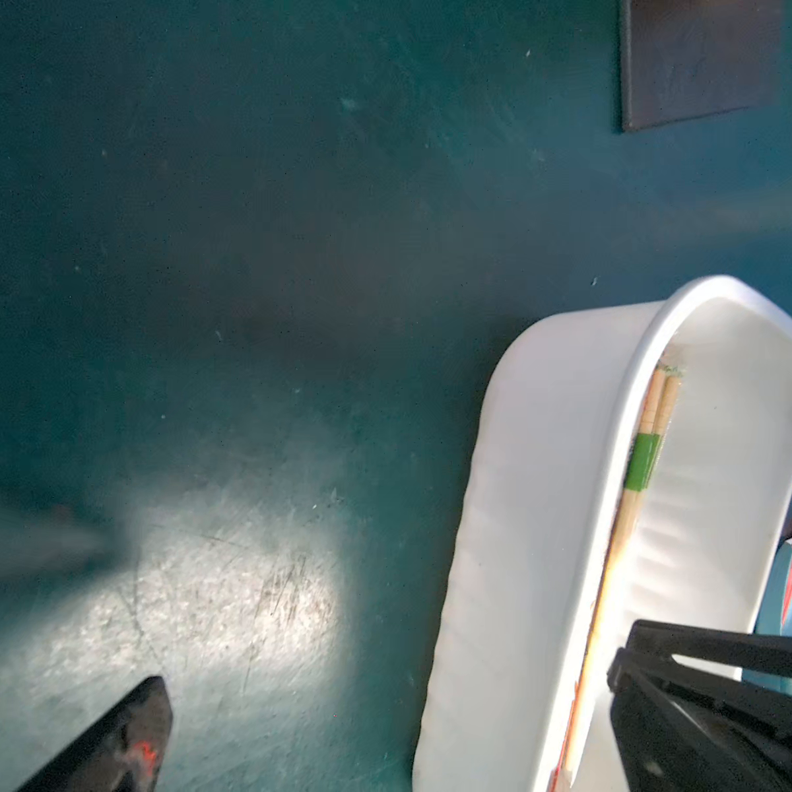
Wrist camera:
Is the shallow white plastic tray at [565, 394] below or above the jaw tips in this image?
above
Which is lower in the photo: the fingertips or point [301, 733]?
point [301, 733]
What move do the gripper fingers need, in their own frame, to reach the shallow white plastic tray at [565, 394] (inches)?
right: 2.0, up: 1.3, forward: 2.2
